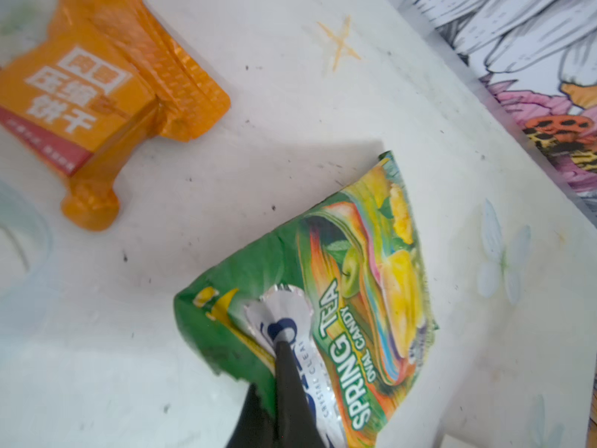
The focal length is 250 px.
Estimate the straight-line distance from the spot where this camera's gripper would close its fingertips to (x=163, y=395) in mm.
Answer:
58

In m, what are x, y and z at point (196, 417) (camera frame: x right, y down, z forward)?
(-0.049, 0.086, 0.118)

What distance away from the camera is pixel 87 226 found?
0.087 metres

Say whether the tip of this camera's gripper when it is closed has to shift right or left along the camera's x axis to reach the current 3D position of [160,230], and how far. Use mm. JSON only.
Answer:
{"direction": "left", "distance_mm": 52}

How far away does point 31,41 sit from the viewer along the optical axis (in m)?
0.082

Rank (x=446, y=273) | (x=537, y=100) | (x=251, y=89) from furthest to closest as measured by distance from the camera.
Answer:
1. (x=537, y=100)
2. (x=446, y=273)
3. (x=251, y=89)

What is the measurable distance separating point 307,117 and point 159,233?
98 millimetres

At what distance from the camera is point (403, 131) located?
0.188 m

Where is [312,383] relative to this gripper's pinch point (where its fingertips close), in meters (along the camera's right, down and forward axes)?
(0.014, 0.008, 0.002)

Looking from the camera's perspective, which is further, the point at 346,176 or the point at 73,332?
the point at 346,176

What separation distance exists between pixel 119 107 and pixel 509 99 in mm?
363

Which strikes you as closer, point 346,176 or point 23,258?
point 23,258

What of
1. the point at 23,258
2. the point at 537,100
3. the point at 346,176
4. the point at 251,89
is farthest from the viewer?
the point at 537,100

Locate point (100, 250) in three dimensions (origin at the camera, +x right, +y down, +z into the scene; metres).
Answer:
(-0.080, 0.010, 0.095)

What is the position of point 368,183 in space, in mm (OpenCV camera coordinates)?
(39, -22, 147)

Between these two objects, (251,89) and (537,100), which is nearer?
(251,89)

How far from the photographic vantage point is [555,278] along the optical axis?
342 millimetres

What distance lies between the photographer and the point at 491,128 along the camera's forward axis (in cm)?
25.1

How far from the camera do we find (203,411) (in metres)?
0.120

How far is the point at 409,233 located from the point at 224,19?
15.0 cm

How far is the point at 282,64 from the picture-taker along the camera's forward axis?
134 millimetres

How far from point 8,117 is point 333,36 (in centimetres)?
15.7

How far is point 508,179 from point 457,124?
0.098 metres

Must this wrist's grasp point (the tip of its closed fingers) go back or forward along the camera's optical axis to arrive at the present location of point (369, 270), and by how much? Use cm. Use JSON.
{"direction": "forward", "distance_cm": 3.9}

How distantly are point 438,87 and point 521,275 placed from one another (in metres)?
0.215

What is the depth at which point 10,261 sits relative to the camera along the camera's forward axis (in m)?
0.081

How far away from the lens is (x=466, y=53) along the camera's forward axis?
0.247 m
